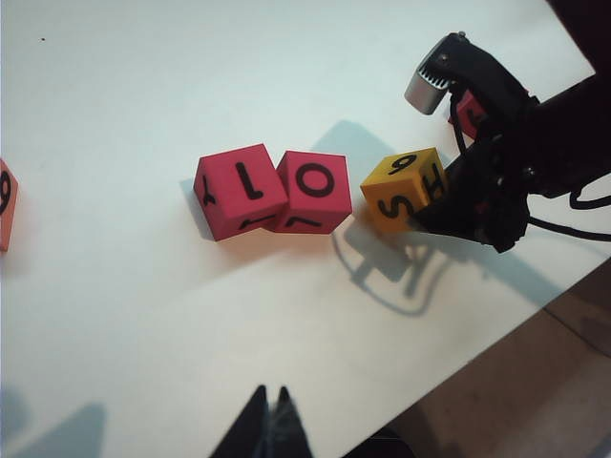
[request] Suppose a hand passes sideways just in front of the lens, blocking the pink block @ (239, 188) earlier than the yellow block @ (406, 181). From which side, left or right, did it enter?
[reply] left
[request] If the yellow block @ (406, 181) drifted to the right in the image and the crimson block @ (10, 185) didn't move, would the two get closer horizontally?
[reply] no
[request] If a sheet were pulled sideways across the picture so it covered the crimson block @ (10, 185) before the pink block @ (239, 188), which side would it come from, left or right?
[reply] left
